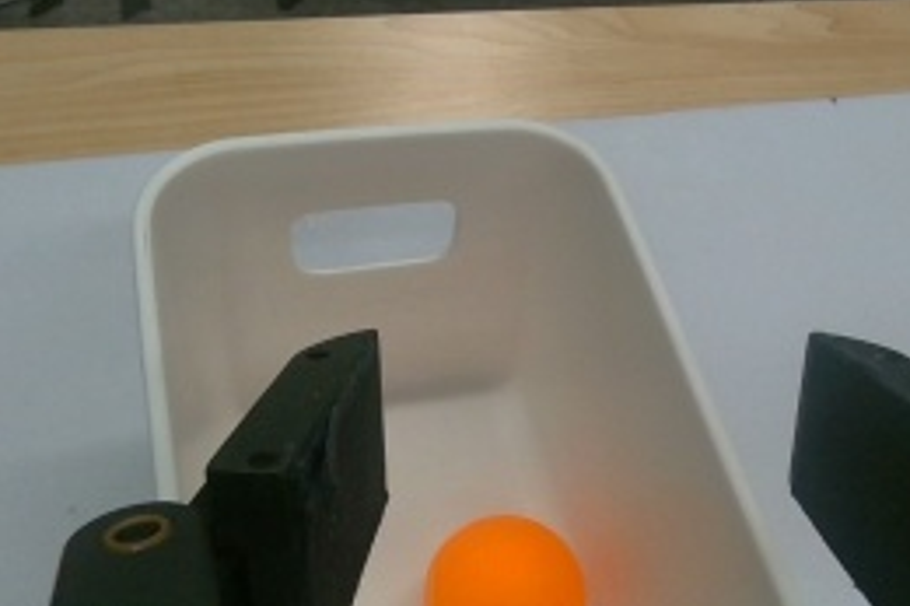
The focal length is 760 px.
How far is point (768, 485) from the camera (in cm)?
25.2
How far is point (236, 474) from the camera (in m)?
0.069
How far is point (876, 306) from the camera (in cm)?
29.9
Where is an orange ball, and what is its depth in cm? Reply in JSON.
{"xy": [505, 590], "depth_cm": 19.8}
